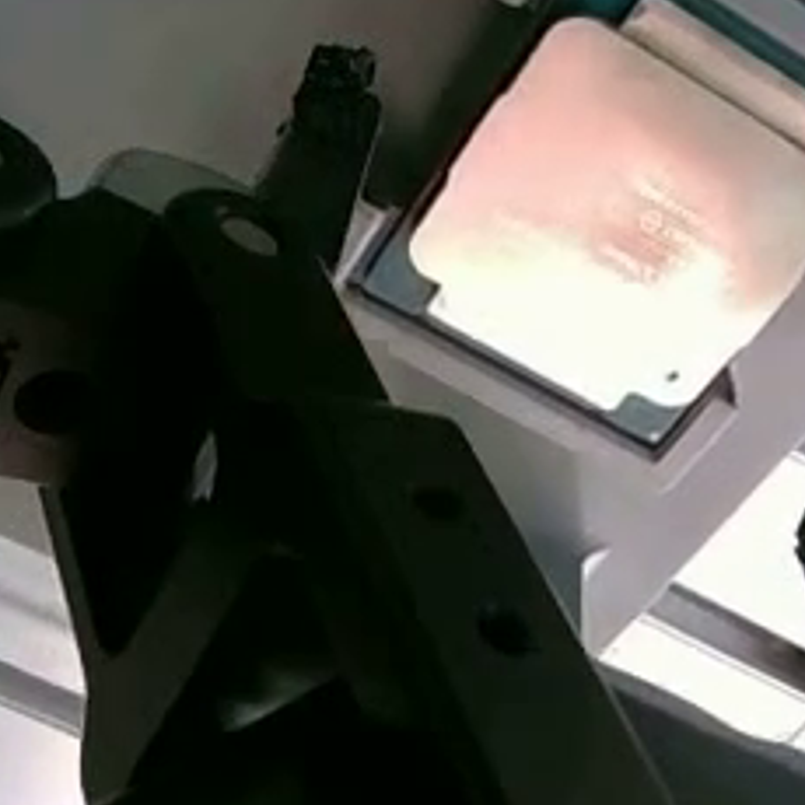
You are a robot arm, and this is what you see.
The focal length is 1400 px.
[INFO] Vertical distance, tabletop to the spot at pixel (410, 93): 0.0 centimetres
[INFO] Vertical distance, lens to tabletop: 16.5 centimetres
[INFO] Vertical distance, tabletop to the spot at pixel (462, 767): 11.9 centimetres
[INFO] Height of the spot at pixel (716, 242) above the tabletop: 2.0 centimetres
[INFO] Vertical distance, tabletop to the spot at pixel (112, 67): 0.0 centimetres
